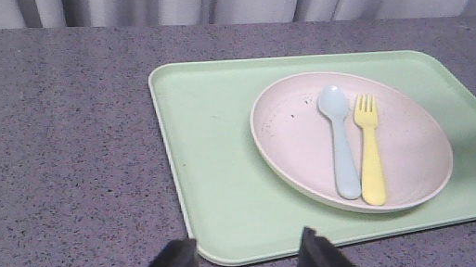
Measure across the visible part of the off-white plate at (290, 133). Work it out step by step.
Actual size ≈ 19.5 cm
Edges: (253, 110), (450, 175)
Apparent size = sqrt((450 - 253)^2 + (175 - 110)^2) = 207 px
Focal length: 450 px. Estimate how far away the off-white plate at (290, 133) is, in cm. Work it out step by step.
Depth = focal length * actual size / apparent size = 450 * 19.5 / 207 = 42.4 cm
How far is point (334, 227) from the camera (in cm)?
39.3
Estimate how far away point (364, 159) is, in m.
0.444
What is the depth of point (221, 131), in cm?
46.4
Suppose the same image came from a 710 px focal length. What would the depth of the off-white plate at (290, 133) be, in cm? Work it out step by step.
Depth = focal length * actual size / apparent size = 710 * 19.5 / 207 = 66.9 cm
